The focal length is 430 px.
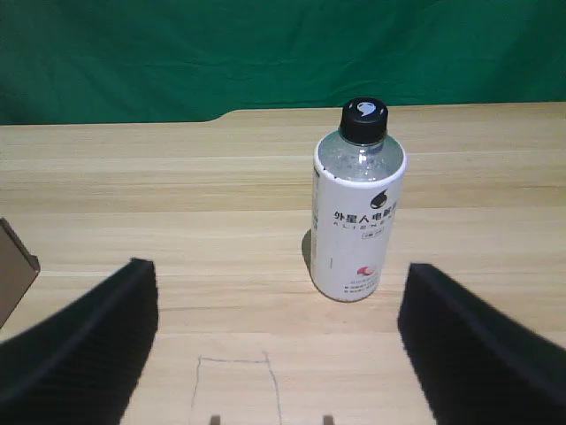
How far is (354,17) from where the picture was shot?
78.9cm

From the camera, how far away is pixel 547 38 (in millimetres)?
793

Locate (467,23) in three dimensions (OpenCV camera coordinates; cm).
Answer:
(33.4, -31.1, 78.8)

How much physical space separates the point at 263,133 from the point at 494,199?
0.944 ft

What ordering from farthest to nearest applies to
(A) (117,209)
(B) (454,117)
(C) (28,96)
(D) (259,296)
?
(C) (28,96) → (B) (454,117) → (A) (117,209) → (D) (259,296)

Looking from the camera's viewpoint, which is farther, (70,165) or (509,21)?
(509,21)

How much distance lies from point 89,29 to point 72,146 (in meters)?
0.365

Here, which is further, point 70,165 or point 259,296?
point 70,165

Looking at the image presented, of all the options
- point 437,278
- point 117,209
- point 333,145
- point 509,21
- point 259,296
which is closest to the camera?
point 437,278

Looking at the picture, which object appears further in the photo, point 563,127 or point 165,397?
point 563,127

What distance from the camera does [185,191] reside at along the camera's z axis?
50.5 centimetres

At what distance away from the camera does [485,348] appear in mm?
81

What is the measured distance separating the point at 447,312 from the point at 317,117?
52.0 centimetres

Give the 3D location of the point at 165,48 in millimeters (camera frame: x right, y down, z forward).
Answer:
(-223, -287, 846)

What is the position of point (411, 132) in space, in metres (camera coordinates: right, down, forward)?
(0.170, -0.083, 0.569)

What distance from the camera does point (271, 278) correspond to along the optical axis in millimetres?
418

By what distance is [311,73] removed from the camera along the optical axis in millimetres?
876

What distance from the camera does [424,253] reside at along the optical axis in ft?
1.419

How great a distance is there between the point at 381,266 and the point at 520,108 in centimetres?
36.8

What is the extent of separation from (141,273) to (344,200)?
209 mm

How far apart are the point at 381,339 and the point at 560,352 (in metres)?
0.311

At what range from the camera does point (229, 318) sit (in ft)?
1.279

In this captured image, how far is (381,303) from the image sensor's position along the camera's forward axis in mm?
395
